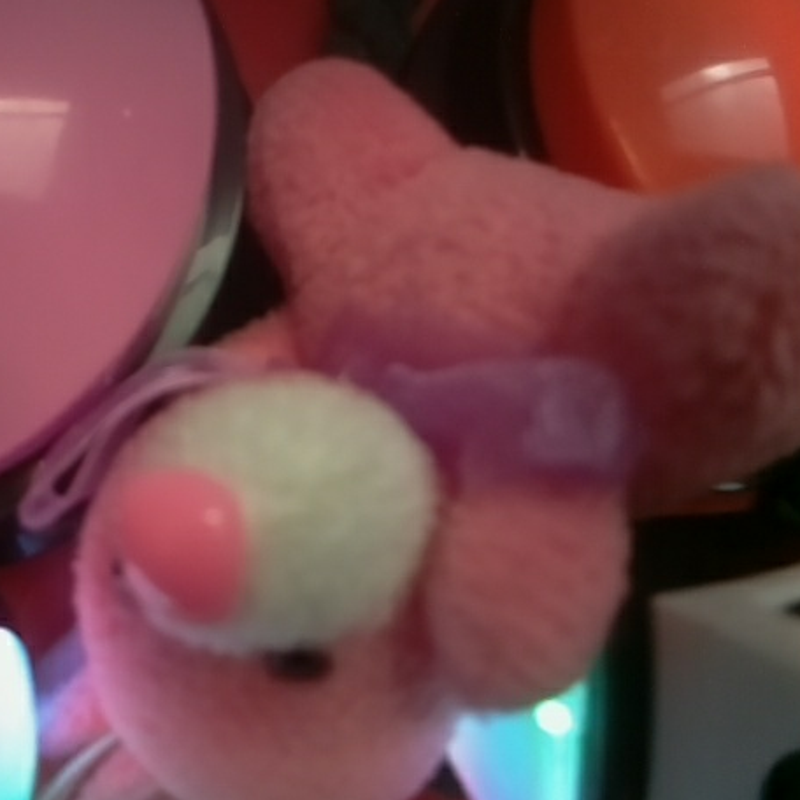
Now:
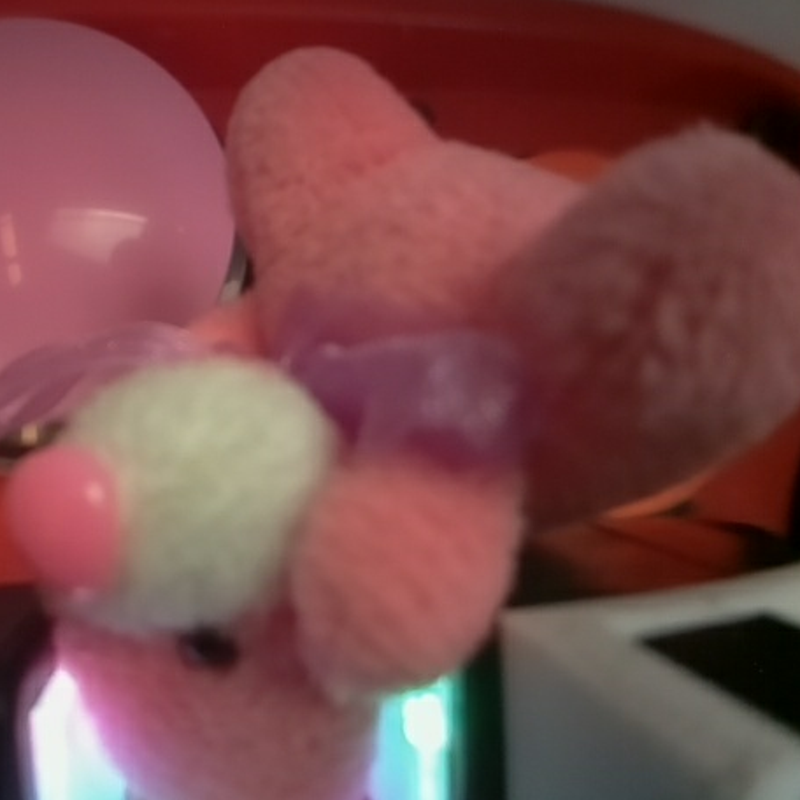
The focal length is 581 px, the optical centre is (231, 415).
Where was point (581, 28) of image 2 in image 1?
out of view
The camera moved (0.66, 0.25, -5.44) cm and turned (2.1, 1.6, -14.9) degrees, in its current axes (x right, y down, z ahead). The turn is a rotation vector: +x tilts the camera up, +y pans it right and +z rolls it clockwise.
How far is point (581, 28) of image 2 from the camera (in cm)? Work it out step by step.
In image 1: out of view, so can't triangulate
Estimated depth ≈ 14.1 cm
